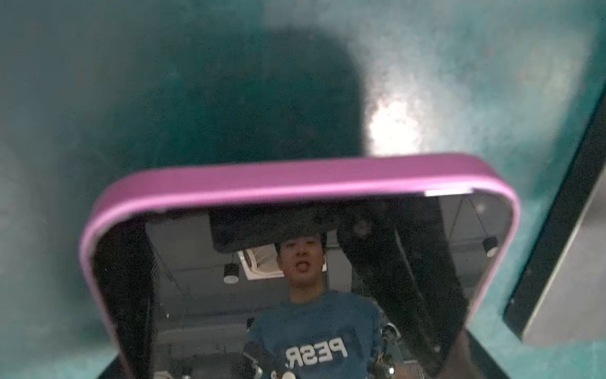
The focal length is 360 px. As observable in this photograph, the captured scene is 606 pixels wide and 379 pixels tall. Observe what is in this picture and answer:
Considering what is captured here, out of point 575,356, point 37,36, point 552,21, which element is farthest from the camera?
point 575,356

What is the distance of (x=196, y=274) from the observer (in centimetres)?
6.6

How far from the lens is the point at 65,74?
6.4 cm

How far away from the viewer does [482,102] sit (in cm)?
9.0

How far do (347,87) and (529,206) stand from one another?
7.4 cm

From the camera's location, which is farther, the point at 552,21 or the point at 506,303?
the point at 506,303

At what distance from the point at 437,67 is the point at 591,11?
42 millimetres

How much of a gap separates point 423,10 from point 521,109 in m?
0.04

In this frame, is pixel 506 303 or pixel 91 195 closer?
pixel 91 195

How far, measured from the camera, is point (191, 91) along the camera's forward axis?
0.07 meters

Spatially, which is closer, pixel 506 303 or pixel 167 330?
pixel 167 330

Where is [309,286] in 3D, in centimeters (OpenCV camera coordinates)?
(0.1, 1.7, 7.1)

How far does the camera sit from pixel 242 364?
81 millimetres

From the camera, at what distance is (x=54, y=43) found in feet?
0.20

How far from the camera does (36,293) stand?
0.09m

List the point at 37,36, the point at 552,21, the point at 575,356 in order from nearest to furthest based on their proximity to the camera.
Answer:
the point at 37,36 → the point at 552,21 → the point at 575,356

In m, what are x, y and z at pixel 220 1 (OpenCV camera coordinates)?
(-0.016, -0.034, 0.064)

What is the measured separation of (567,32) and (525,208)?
0.163 ft

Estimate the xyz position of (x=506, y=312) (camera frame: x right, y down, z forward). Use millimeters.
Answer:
(72, 40, 135)

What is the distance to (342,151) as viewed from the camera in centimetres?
8.7

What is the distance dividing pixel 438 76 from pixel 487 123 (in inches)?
0.83

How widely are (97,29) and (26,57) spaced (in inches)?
0.53

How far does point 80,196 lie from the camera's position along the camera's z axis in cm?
7.6
